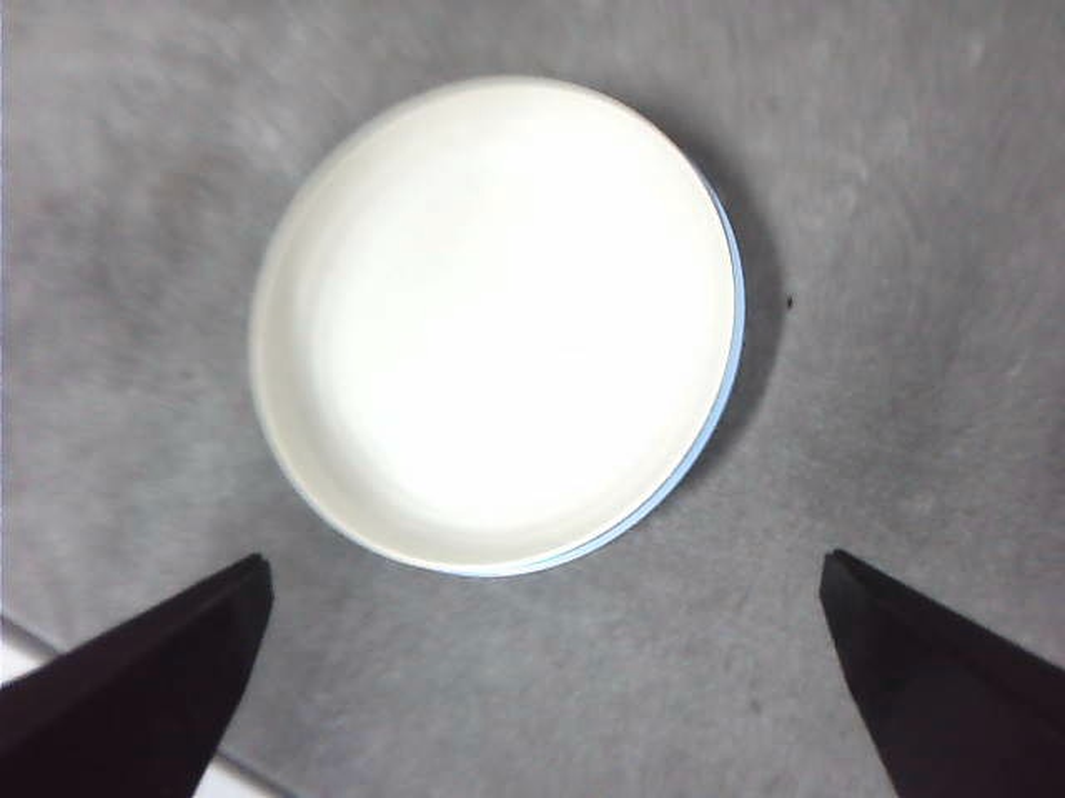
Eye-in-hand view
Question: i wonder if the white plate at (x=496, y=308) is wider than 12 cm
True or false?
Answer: true

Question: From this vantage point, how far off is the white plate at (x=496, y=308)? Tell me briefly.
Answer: The distance between the lens and the white plate at (x=496, y=308) is 32.6 cm.

